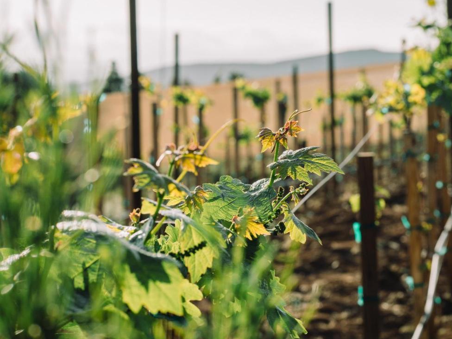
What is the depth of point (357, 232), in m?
2.662
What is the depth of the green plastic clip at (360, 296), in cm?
261.9
